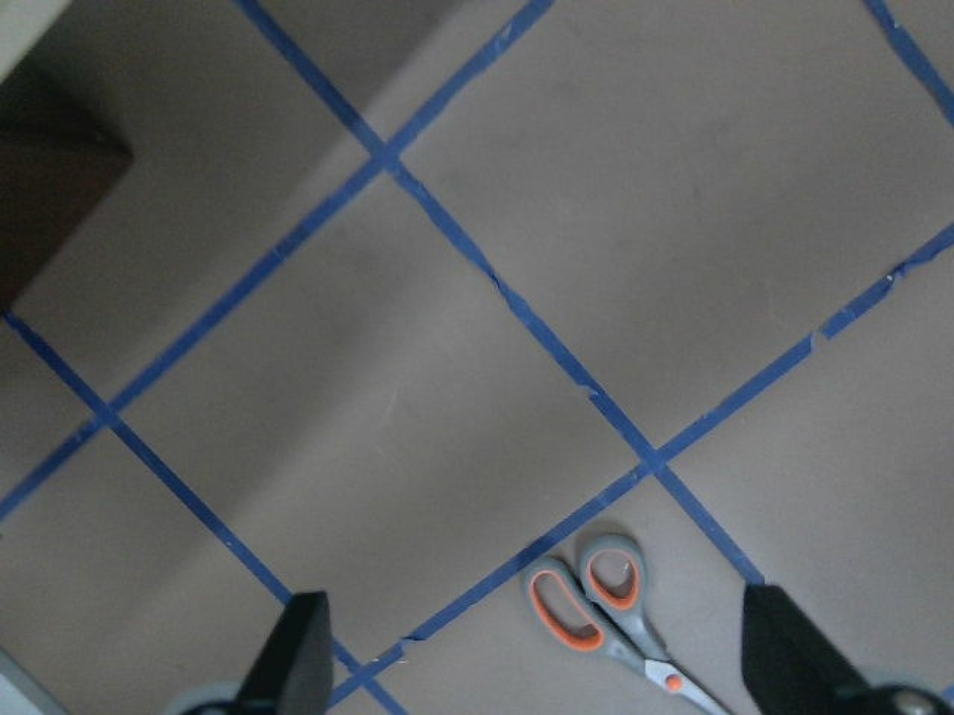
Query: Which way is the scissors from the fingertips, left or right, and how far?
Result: 4.7 centimeters right
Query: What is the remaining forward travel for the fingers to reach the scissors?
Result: about 26.6 centimeters
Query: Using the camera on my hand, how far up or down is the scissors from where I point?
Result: 13.7 centimeters down
